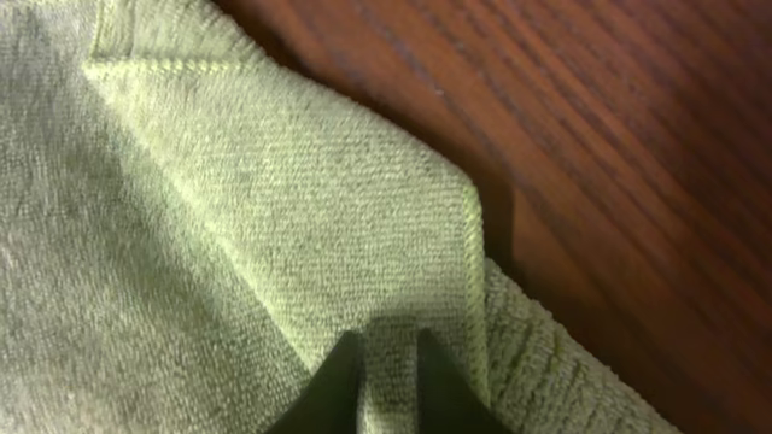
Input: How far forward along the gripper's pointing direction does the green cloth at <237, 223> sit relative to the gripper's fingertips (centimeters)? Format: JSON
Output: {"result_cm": 1.6}
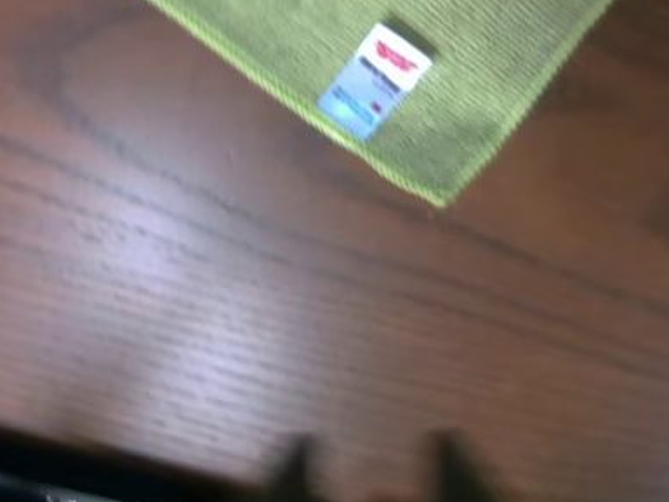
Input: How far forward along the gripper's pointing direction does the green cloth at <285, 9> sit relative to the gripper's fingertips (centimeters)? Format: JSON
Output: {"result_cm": 13.3}
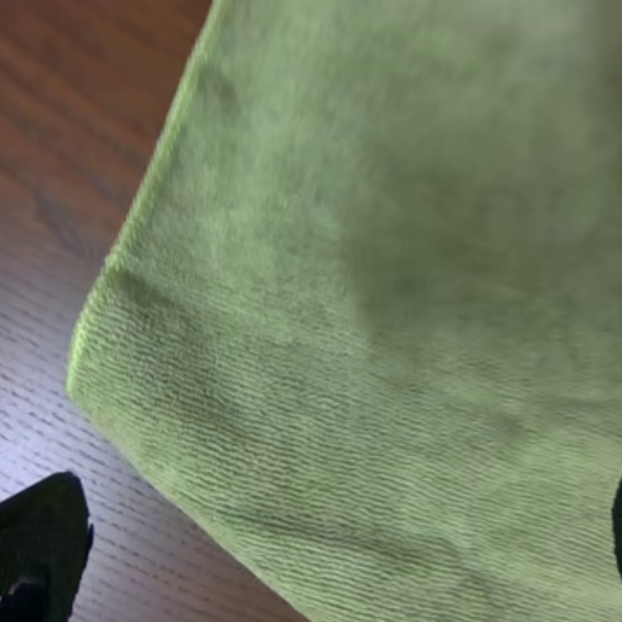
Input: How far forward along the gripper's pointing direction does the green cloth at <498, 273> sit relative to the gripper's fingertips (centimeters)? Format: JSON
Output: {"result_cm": 11.9}
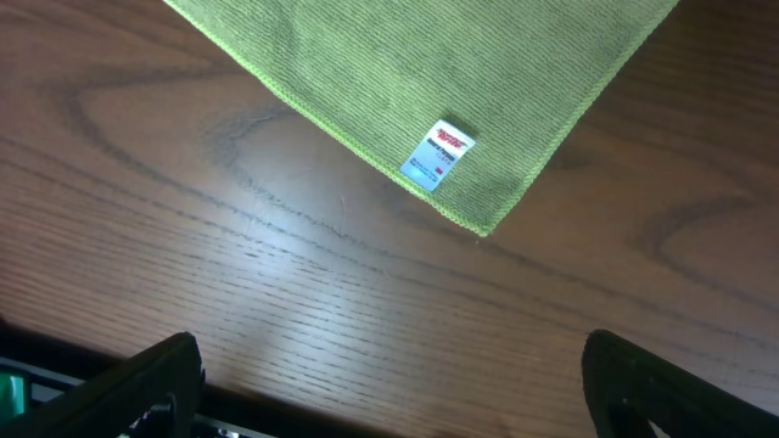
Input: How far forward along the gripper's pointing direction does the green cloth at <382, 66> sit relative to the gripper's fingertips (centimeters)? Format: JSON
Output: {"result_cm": 14.1}
